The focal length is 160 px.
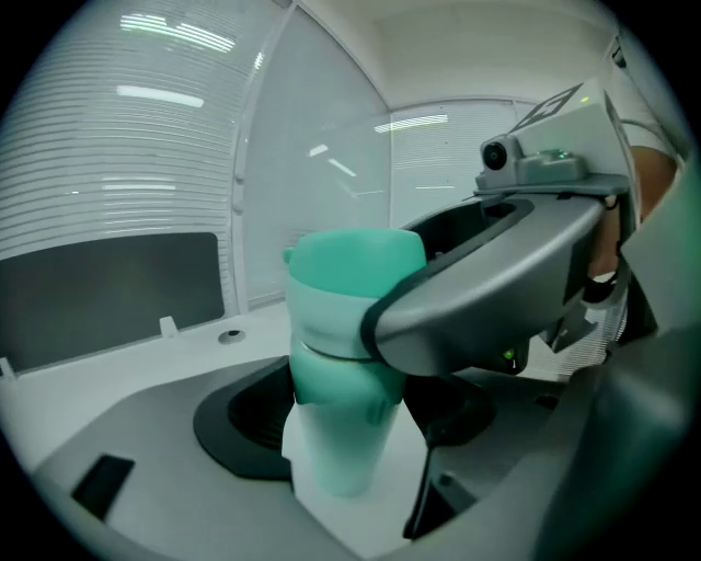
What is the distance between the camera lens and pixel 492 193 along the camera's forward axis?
3.11 inches

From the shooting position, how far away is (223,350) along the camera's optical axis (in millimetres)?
290

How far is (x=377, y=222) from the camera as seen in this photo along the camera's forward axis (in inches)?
47.76

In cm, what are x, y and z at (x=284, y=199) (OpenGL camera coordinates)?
(-24.4, 28.9, -55.5)

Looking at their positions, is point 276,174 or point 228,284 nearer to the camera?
point 228,284

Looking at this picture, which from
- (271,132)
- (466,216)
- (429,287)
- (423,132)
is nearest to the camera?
(429,287)

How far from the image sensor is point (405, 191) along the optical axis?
1.298 m

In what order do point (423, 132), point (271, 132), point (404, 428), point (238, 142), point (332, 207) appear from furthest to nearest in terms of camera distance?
point (423, 132), point (332, 207), point (271, 132), point (238, 142), point (404, 428)

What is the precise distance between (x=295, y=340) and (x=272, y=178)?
0.625 metres

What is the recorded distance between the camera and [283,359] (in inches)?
2.86

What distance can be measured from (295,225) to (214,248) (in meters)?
0.323

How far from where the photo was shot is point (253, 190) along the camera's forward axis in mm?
453

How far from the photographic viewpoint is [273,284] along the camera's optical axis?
22.51 inches

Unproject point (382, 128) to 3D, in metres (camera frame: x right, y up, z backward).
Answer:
(0.276, 1.282, -1.123)

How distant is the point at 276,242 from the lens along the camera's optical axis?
56.0 centimetres

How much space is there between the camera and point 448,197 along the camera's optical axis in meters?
1.133

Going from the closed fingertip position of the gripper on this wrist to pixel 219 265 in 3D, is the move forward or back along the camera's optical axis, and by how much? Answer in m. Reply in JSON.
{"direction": "forward", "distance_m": 0.289}

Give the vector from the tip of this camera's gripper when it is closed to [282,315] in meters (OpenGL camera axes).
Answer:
(-0.224, -0.064, -0.385)

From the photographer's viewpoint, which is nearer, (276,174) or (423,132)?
(276,174)

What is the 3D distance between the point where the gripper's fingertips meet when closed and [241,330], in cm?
40.3

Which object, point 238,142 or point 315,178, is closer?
point 238,142

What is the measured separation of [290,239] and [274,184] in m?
0.210

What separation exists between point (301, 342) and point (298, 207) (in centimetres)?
65.9

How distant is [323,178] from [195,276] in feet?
2.124

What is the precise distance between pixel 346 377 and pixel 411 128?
6.026 ft

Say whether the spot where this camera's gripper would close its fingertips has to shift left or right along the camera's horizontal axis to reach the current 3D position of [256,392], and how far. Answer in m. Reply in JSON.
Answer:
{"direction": "left", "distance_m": 0.042}

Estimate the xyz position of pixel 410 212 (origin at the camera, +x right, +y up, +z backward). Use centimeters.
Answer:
(50.9, 56.5, -131.6)
